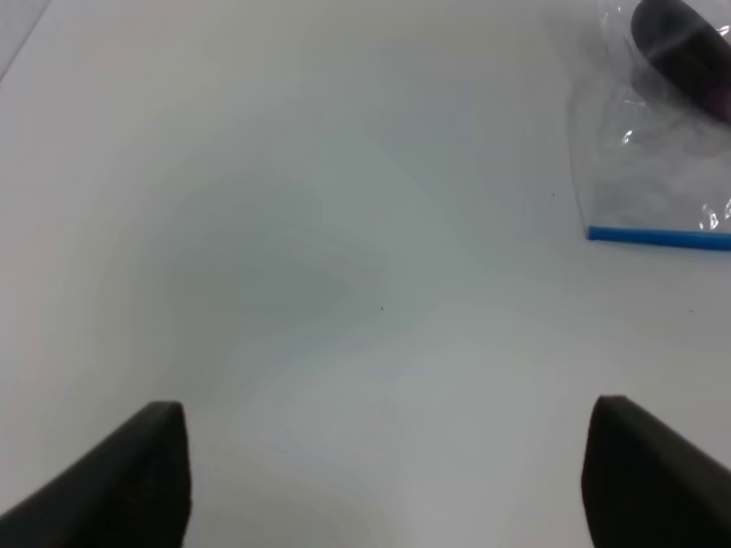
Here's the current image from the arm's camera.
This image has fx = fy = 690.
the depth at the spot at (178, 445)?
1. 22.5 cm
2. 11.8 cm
2.
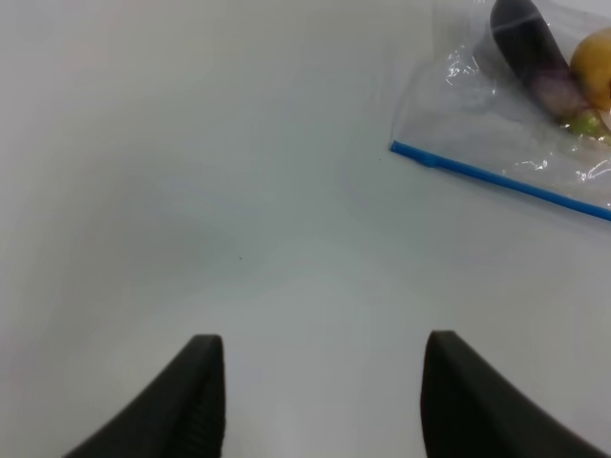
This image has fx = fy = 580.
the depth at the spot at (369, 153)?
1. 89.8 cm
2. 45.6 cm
2.
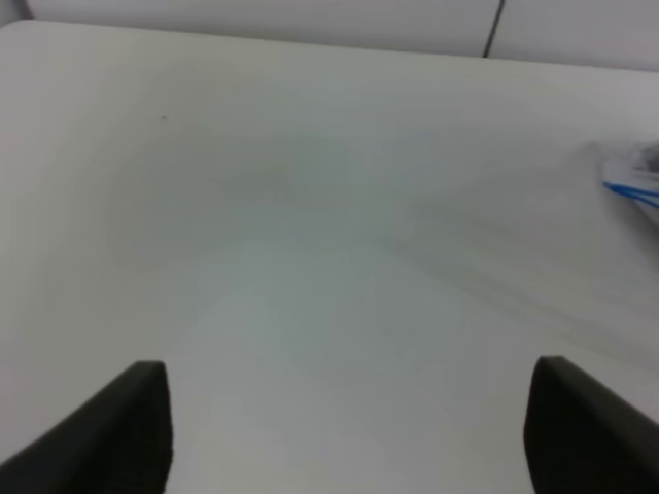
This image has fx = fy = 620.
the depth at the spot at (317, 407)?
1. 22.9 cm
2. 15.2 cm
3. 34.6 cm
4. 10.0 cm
3.
